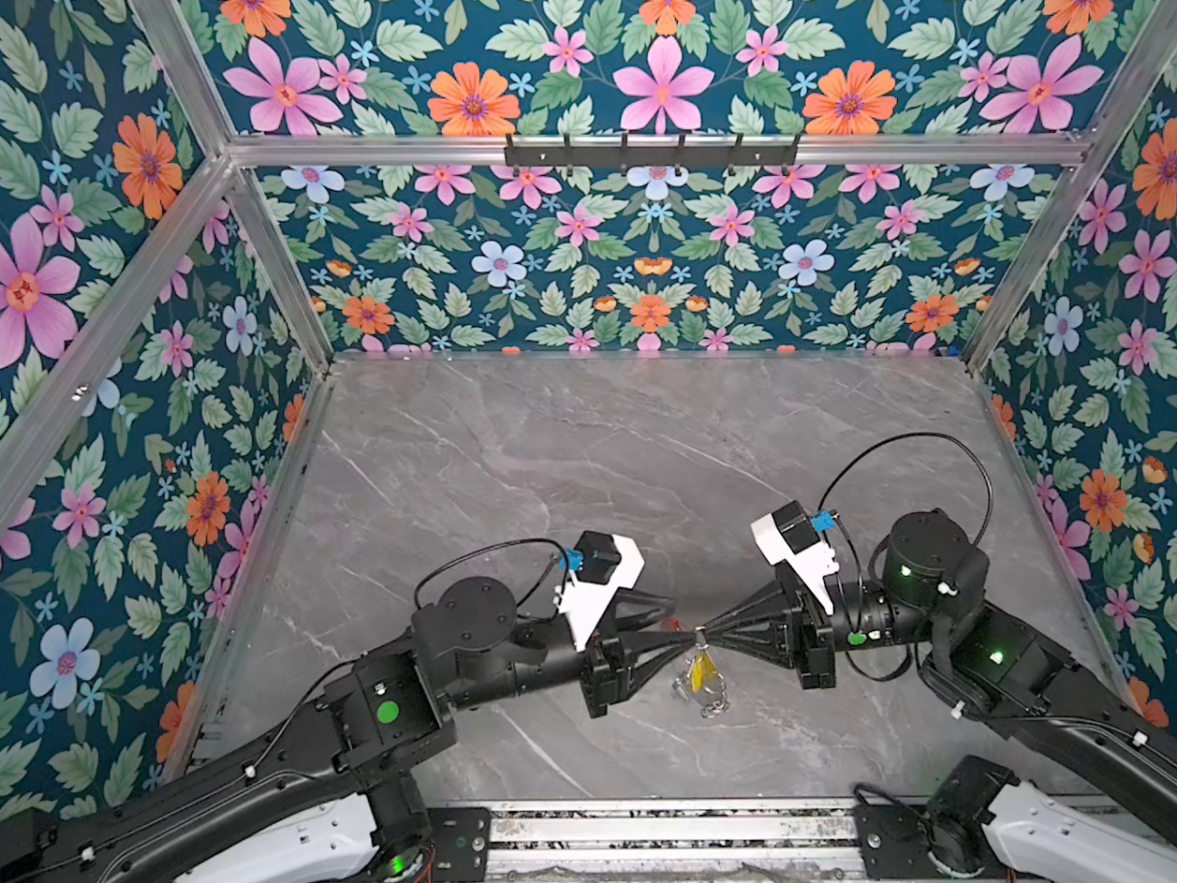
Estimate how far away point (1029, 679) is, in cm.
51.6
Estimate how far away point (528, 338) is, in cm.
123.3
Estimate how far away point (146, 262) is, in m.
0.79
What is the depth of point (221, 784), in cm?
45.9
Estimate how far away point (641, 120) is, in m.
0.94
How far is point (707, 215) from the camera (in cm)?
105.5
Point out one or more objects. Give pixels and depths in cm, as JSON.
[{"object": "aluminium base rail", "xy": [682, 846], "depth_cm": 76.8}, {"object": "black hook rail", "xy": [567, 156], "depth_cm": 93.7}]
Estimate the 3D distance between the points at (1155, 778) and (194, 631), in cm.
103.0
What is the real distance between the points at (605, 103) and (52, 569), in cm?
83.2
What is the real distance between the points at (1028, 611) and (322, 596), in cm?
97.1
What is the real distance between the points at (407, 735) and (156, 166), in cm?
76.6
